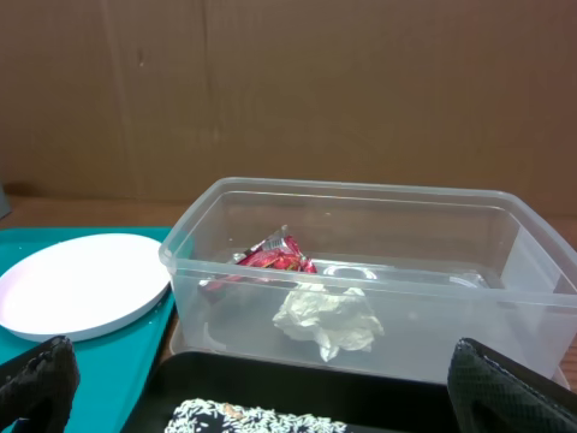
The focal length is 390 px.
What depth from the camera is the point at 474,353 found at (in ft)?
0.288

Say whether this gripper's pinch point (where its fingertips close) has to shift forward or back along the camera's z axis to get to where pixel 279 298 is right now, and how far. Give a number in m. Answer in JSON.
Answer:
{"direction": "forward", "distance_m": 0.201}

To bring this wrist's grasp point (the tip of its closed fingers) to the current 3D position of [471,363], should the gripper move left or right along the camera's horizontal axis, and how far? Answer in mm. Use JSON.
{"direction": "right", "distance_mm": 47}

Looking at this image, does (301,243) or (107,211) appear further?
(107,211)

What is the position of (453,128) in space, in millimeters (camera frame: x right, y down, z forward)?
(231, -124, 562)

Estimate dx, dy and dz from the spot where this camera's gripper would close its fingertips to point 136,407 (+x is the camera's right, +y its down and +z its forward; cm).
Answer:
(-9.0, 8.8, 14.8)

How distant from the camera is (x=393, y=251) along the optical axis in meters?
0.459

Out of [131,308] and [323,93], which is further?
[323,93]

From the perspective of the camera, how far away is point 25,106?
597 millimetres

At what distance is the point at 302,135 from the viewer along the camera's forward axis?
585 millimetres

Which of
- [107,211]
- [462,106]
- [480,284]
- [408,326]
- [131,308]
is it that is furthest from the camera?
[107,211]

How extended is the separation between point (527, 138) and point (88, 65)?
0.641 metres

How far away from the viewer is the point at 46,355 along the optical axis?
0.260ft

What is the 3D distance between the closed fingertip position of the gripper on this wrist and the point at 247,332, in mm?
233

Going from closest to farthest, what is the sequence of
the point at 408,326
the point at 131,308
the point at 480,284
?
the point at 408,326
the point at 131,308
the point at 480,284

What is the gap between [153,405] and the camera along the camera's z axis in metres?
0.261

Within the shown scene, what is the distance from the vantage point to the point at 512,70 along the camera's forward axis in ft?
1.716

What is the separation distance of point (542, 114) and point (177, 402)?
0.568 m

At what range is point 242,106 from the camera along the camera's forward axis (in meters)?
0.572

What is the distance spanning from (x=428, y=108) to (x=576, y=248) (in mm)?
255

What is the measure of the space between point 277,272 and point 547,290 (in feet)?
0.698

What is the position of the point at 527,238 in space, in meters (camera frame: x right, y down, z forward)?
(0.208, 0.020, 0.355)

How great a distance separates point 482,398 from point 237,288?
0.747ft

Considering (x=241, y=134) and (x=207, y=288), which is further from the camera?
(x=241, y=134)

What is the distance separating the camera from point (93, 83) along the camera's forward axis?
1.878 ft

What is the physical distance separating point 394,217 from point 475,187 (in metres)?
0.230

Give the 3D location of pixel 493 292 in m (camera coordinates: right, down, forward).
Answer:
(0.131, 0.049, 0.259)
